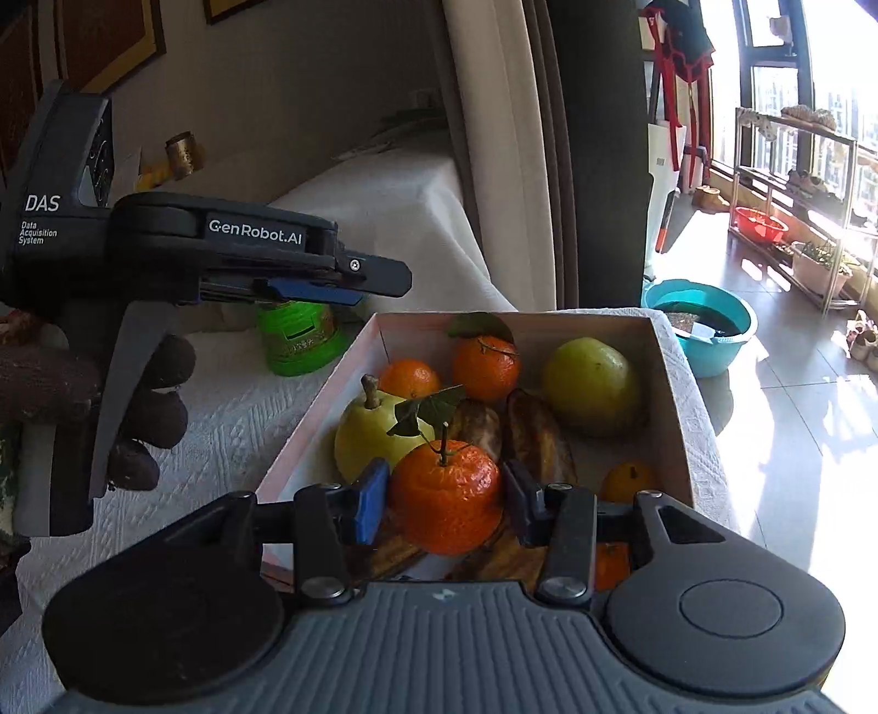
<question>Is the orange at (486, 365) too wide for the jaws at an opening of 11cm?</question>
<answer>no</answer>
<question>right or left: where does the pear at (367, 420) have to go to get to the green fruit at (590, 383)?</question>
<answer>right</answer>
<question>how far and which way, in camera directions (left/right, up/down, forward/back), is the orange at (486, 365) from the pear at (367, 420)? Measure in centimeters.</question>
<answer>right: 6.7, then up: 3.0, then forward: 4.1</answer>
